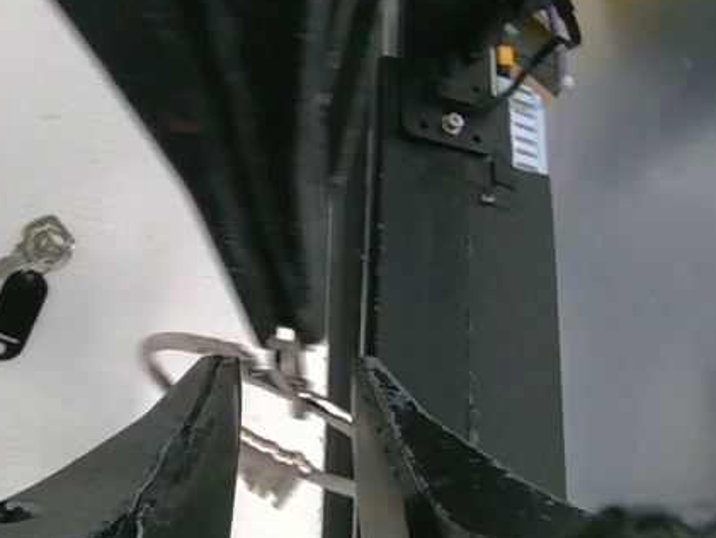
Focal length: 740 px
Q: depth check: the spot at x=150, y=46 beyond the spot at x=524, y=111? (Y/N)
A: N
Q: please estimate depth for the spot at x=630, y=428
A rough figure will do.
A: 19 inches
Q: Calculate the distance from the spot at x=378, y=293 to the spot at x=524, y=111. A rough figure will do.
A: 8 inches
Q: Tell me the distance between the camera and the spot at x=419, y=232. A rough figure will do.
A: 18 inches
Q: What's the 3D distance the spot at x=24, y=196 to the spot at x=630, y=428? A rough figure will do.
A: 15 inches
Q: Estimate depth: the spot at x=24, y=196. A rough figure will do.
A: 15 inches
